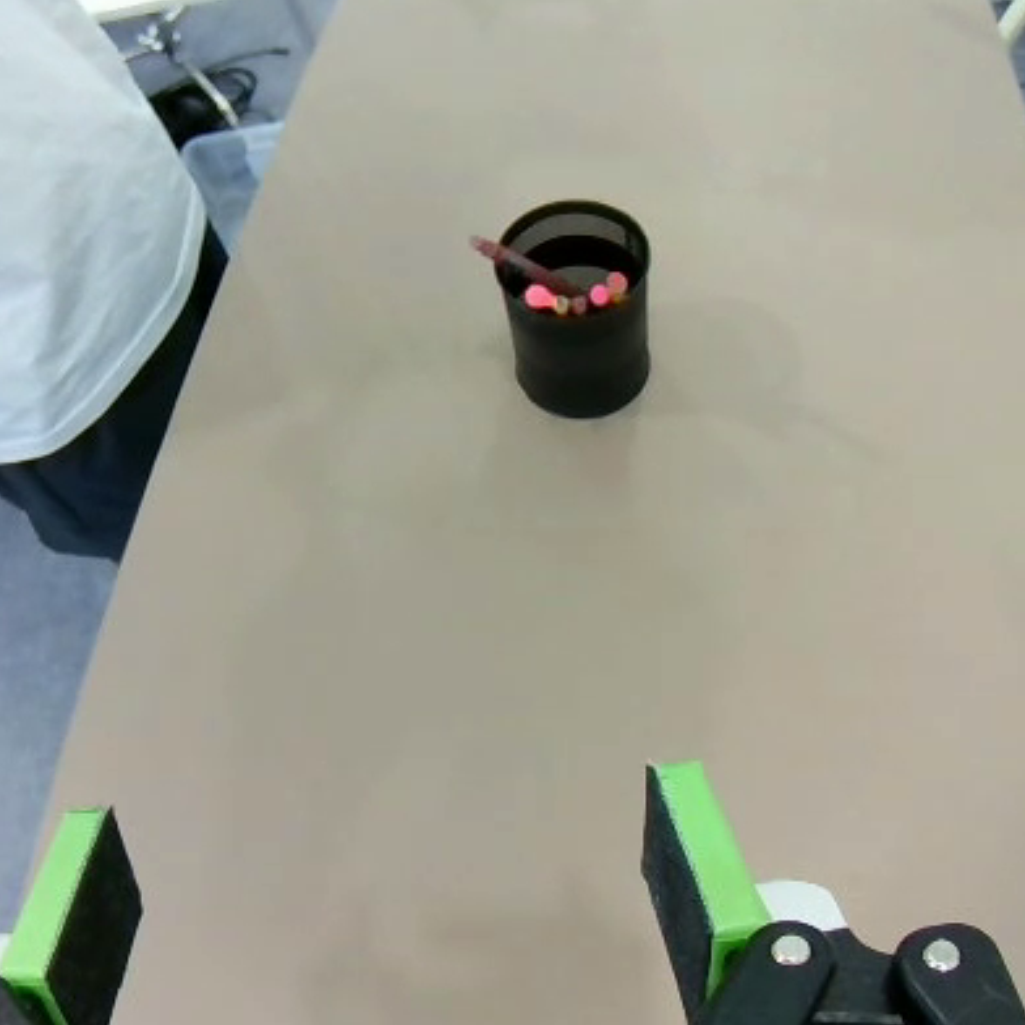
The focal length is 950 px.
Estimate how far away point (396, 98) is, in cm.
70.3
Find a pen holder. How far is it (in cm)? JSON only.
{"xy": [581, 364], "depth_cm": 49.8}
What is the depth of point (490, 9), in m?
0.73
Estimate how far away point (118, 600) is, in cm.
57.4
